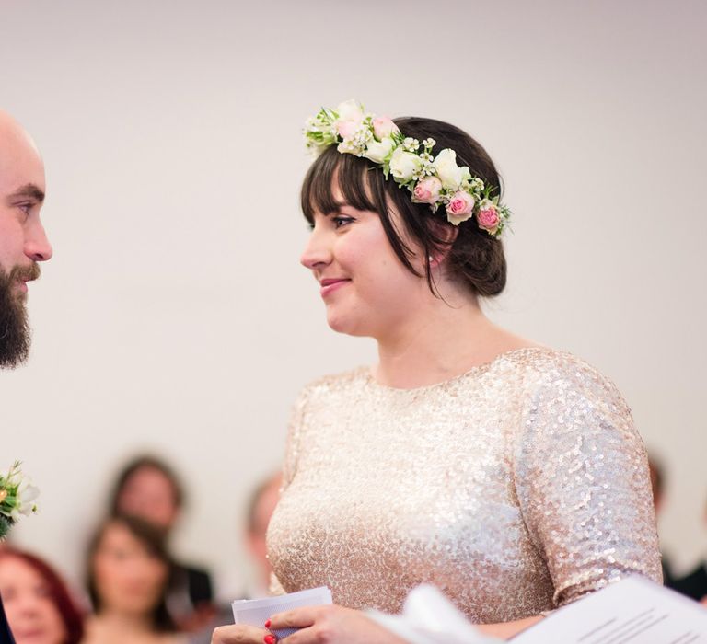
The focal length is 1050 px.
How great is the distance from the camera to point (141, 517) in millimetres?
4305

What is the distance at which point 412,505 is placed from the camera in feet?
7.36

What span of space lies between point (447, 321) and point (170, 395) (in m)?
2.17

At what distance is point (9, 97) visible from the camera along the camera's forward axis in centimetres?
432

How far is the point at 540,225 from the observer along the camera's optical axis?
183 inches

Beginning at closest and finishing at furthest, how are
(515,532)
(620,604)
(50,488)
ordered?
(620,604), (515,532), (50,488)

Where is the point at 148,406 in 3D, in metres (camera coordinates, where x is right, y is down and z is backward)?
(-0.85, 0.35, -4.35)

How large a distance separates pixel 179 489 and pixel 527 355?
2.38 m

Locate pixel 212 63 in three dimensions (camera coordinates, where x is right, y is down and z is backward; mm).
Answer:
(-606, -1107, -4500)

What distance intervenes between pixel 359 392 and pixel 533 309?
214cm

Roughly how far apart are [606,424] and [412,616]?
100 centimetres

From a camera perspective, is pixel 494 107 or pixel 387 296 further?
pixel 494 107

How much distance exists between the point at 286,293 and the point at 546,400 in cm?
246

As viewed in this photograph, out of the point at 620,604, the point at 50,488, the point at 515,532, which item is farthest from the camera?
the point at 50,488

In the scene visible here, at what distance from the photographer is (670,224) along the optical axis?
184 inches

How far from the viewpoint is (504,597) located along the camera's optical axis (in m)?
2.18

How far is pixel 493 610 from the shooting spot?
218 cm

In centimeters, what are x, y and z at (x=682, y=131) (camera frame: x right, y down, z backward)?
(148, -86, -471)

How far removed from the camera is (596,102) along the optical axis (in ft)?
15.3

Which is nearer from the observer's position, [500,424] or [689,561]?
[500,424]

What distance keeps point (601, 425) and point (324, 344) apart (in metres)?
2.49

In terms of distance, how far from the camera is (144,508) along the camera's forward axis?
430 cm
